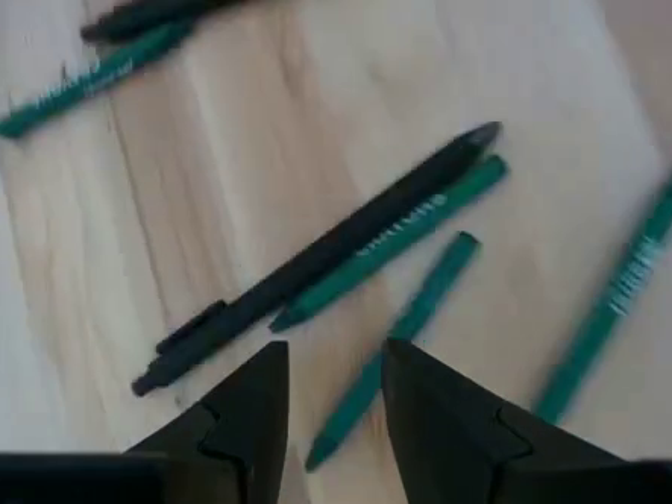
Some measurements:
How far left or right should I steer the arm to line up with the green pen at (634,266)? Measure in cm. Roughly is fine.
It comes to 9 cm right.
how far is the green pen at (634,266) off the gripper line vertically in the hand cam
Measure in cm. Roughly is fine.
You need 1 cm up.
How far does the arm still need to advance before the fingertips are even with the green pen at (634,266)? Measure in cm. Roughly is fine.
Still 3 cm.
